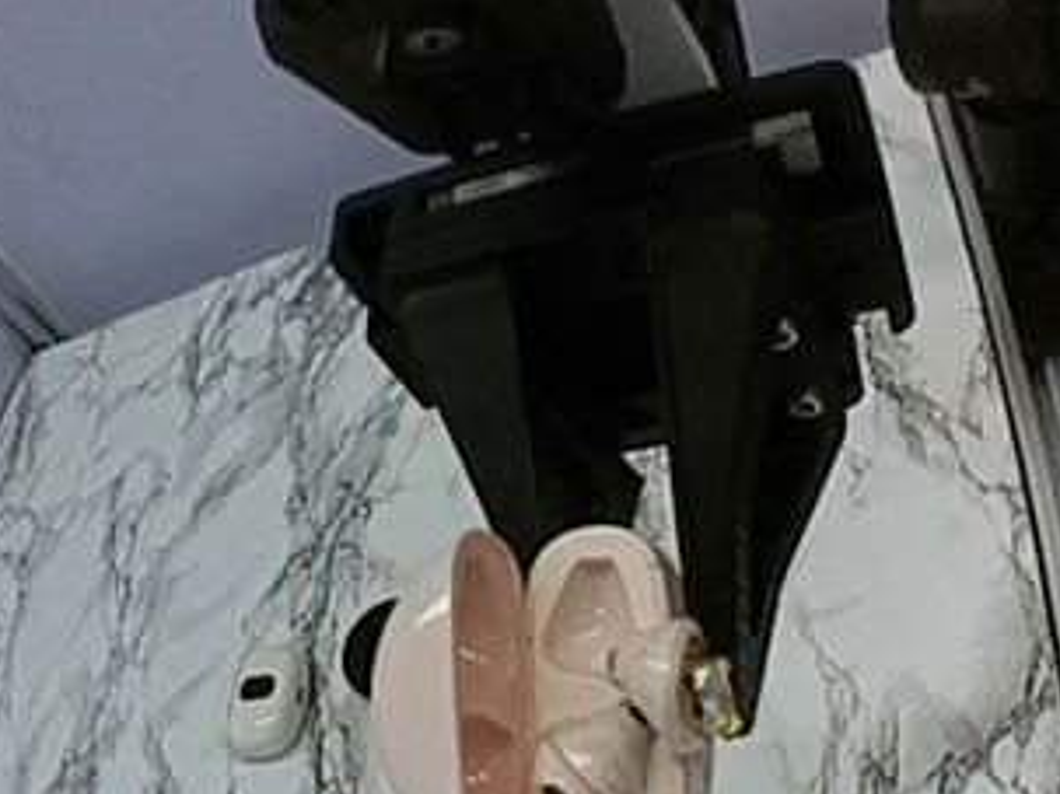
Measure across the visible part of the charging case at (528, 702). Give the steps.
Physical size ≈ 4.0 cm
Opposite edges: (371, 707), (675, 699)
Size in pixels = √((675 − 371)² + (707 − 699)²) = 304 px
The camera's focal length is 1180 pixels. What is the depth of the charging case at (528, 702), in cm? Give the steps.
Depth = focal length × physical size / size in pixels = 1180 × 4.0 / 304 = 15.5 cm
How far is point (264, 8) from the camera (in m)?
0.135
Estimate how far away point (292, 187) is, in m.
0.836
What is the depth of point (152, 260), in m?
0.905
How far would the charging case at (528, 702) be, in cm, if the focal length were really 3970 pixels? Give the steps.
Depth = focal length × physical size / size in pixels = 3970 × 4.0 / 304 = 52.2 cm
